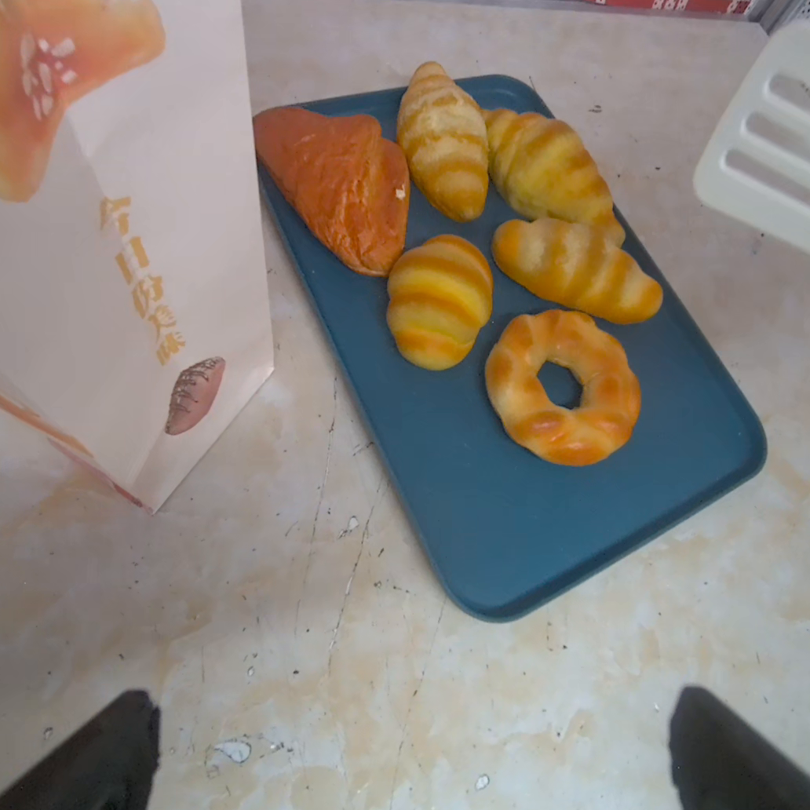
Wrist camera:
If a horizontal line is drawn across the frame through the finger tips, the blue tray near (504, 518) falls above it.
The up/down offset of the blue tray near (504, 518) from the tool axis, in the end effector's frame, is 0.109 m down.
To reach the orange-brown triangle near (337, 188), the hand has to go left.
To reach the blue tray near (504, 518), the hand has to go right.
